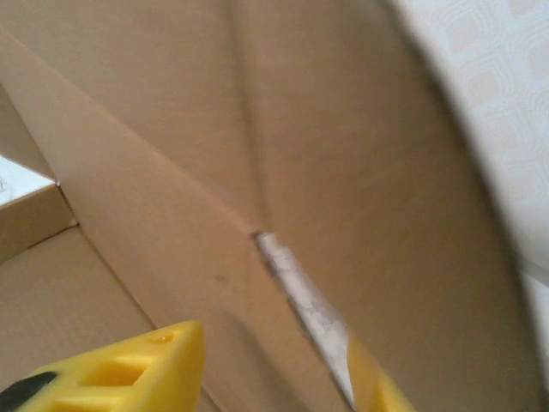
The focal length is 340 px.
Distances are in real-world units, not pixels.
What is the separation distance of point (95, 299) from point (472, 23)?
14.72 inches

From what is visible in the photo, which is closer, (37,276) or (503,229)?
(37,276)

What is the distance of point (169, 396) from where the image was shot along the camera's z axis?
6.5cm

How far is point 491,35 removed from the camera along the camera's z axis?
0.256m

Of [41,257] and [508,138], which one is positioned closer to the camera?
[508,138]

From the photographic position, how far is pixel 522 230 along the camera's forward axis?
31.6cm

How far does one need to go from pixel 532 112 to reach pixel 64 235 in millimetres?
426

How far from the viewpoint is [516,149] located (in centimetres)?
28.4

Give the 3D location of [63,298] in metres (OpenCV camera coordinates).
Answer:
(-0.175, 0.074, 0.279)

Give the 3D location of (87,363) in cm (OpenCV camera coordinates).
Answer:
(-3.7, 3.1, 6.7)

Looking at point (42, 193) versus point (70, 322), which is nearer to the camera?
point (70, 322)

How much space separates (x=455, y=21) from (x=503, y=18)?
35 millimetres

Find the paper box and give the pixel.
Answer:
[171,129]

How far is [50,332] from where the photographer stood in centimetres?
25.8

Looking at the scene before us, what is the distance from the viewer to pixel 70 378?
0.202 feet

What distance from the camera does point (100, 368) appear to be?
2.66 inches

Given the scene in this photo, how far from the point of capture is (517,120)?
0.272 meters

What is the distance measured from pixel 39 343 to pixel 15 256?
10.7cm
